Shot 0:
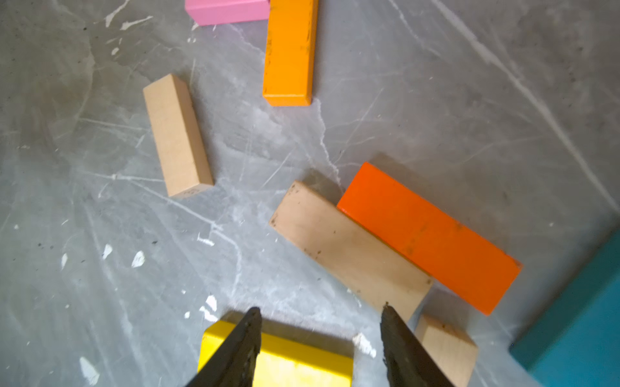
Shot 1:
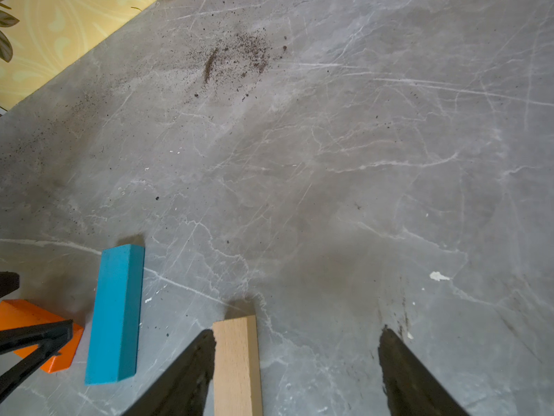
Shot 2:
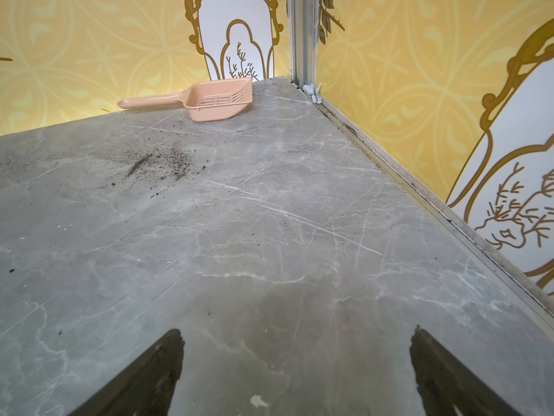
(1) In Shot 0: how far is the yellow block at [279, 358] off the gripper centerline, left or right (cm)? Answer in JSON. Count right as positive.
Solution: {"right_cm": -2}
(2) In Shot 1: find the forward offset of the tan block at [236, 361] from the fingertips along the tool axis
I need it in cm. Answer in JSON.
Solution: {"answer_cm": 3}
